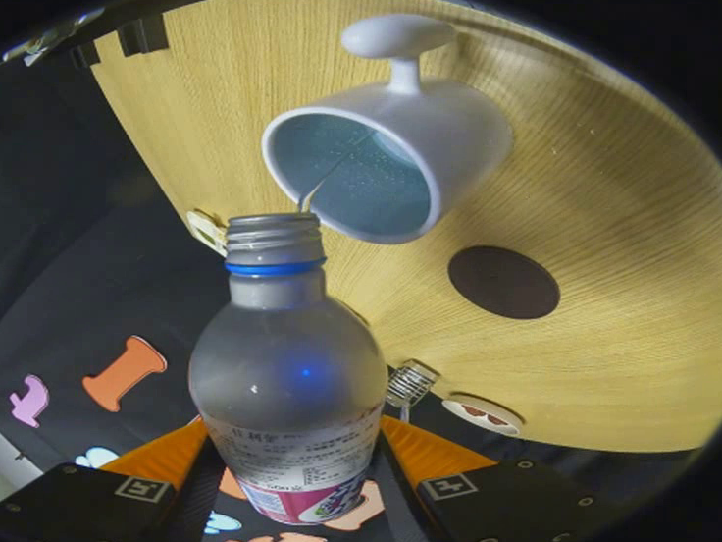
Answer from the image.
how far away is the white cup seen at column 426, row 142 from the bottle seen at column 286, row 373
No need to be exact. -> 0.08 m.
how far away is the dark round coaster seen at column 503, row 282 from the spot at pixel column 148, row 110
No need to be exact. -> 0.44 m.
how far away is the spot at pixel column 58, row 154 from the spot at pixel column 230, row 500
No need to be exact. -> 1.04 m.
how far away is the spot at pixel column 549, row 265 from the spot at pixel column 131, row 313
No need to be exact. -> 0.86 m.
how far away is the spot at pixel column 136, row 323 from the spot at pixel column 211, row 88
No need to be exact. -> 0.71 m.
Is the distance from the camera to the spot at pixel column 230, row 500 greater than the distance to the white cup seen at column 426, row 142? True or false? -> True.
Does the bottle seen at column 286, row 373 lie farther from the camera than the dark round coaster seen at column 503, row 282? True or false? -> False.
